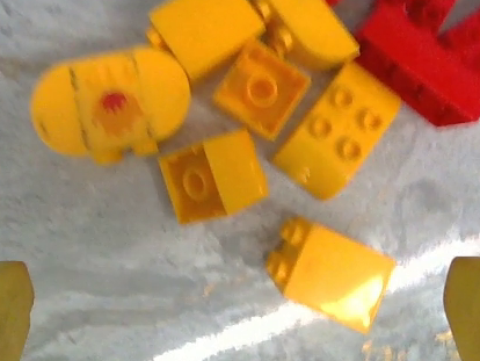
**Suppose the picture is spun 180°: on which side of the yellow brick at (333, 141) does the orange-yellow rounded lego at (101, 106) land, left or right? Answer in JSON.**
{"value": "right"}

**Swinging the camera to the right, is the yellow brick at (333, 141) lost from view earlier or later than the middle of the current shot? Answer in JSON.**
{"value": "later"}

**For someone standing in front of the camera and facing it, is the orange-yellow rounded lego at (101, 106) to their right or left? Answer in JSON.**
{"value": "right"}

